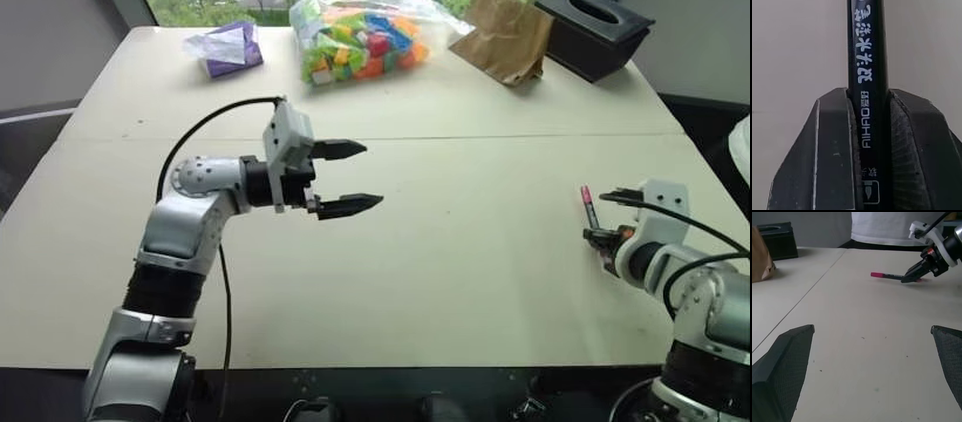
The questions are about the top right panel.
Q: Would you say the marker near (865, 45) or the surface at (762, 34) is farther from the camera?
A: The surface at (762, 34)
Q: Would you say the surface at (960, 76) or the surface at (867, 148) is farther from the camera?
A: The surface at (960, 76)
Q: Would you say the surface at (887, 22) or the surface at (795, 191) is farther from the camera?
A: The surface at (887, 22)
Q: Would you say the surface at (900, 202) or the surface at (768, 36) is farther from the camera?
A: The surface at (768, 36)
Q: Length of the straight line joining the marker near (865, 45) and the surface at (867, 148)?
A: 0.024 m
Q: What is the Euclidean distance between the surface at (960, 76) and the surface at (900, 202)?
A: 0.048 m
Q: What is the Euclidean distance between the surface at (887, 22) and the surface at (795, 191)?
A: 0.068 m
